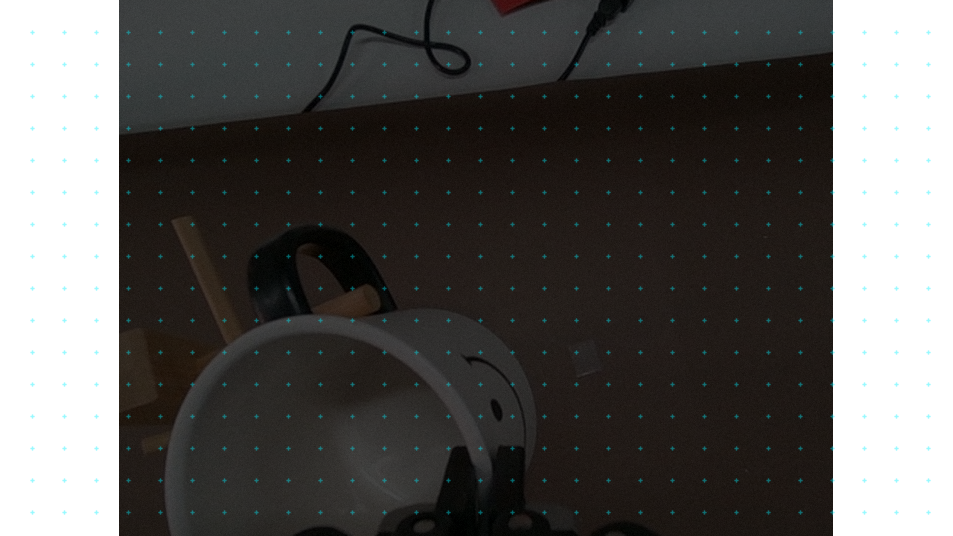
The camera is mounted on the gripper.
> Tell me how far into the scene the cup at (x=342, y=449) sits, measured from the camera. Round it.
approx. 21 cm
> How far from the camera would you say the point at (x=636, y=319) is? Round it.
approx. 53 cm
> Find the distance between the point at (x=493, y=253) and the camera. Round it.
approx. 55 cm
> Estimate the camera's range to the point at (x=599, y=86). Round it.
approx. 59 cm
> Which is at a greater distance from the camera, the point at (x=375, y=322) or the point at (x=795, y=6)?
the point at (x=795, y=6)
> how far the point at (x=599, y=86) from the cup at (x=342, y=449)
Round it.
approx. 49 cm
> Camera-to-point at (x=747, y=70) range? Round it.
approx. 59 cm
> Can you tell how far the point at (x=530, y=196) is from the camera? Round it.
approx. 56 cm
